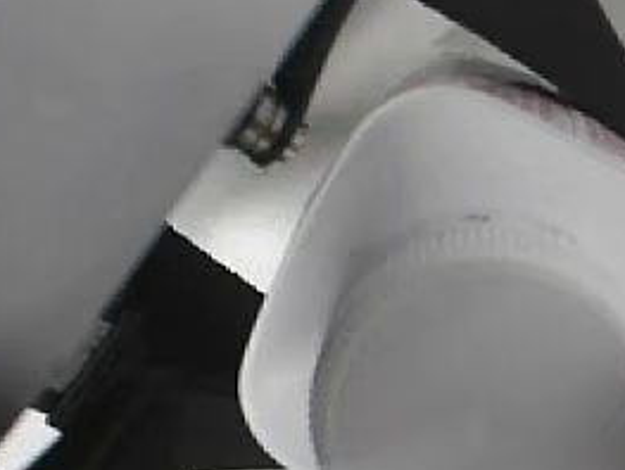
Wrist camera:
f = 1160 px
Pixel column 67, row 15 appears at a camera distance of 0.074 m.
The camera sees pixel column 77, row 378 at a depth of 0.180 m.
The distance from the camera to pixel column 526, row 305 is 0.127 m.
